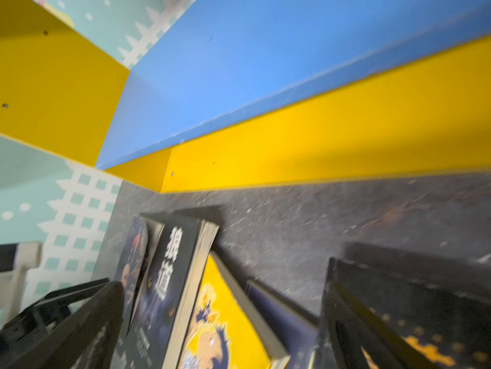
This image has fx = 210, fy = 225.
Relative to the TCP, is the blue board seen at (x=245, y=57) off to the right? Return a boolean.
true
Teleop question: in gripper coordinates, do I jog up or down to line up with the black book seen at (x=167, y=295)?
To aim directly at the black book seen at (x=167, y=295), the end effector must shift, in its own frame, down.
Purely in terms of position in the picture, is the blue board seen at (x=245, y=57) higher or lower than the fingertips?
The blue board seen at (x=245, y=57) is higher in the picture.
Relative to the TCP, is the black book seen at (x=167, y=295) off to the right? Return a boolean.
false
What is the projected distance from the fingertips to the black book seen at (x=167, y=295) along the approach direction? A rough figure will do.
13cm.
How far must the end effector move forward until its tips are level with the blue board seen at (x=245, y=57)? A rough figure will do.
That'd be 11cm.
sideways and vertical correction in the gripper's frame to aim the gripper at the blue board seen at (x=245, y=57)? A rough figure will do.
It's 2cm right and 9cm up in the gripper's frame.
